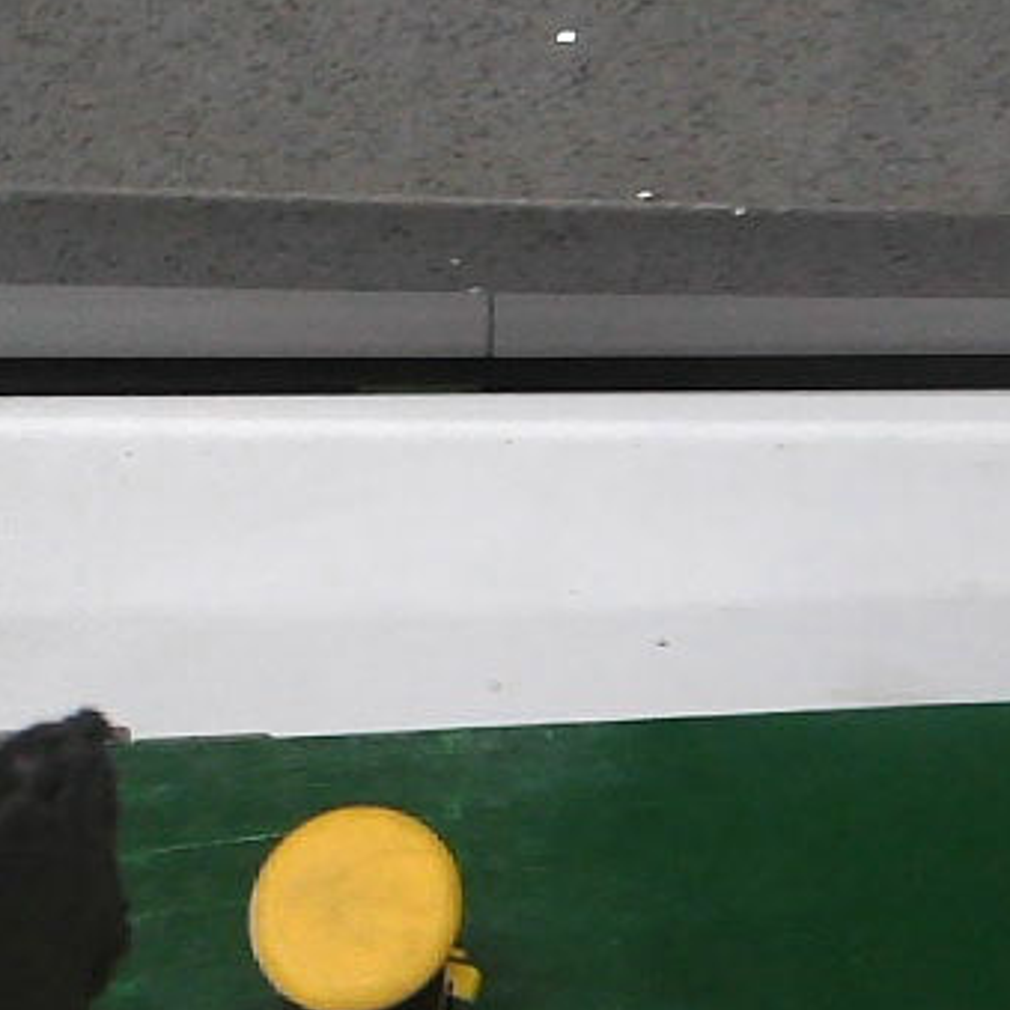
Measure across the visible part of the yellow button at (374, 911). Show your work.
Actual size ≈ 3.6 cm
Edges: (251, 911), (460, 911)
Size in pixels = 460 − 251 = 209 px
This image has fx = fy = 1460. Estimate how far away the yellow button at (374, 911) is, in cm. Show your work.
Depth = focal length × actual size ÷ size in pixels = 1460 × 3.6 ÷ 209 = 25.1 cm
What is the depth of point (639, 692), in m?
0.451
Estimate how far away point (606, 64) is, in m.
0.488
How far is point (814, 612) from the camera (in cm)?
47.4
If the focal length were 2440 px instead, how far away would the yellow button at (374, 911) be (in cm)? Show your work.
Depth = focal length × actual size ÷ size in pixels = 2440 × 3.6 ÷ 209 = 42.0 cm
